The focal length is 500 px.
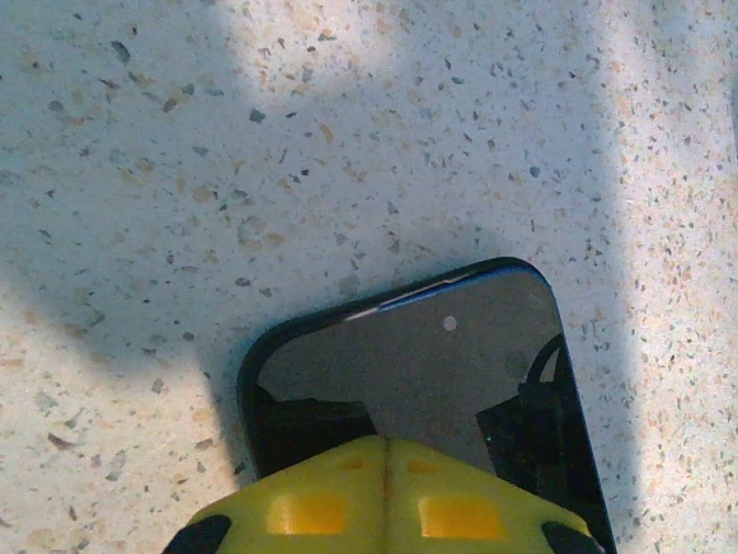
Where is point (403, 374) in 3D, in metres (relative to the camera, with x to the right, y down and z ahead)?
(0.007, 0.020, 0.102)

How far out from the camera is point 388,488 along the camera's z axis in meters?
0.071

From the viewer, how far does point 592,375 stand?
0.136 meters

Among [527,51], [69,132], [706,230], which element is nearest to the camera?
[69,132]

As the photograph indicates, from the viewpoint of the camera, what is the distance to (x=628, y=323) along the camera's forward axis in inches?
5.69

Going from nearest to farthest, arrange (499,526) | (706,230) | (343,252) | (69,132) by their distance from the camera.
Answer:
1. (499,526)
2. (69,132)
3. (343,252)
4. (706,230)

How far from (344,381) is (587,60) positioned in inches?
4.69

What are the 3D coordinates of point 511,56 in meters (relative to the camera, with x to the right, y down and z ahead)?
(0.038, -0.059, 0.131)

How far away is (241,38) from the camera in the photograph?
100mm

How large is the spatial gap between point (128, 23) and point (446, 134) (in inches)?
2.76

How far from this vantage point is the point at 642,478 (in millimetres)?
143

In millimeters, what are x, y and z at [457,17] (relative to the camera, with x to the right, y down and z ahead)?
(22, -65, 124)

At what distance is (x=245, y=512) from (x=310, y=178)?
0.213ft

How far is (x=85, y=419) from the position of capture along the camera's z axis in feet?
0.272

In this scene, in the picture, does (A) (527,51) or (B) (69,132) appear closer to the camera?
(B) (69,132)

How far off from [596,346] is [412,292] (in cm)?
6.7

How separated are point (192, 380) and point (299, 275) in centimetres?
2.9

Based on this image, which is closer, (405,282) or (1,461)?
(1,461)

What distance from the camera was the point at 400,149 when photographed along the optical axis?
4.50 inches

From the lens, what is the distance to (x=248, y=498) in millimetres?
68

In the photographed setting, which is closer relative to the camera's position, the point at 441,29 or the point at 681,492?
the point at 441,29

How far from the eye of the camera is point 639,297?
148 mm

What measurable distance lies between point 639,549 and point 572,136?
12.1 cm
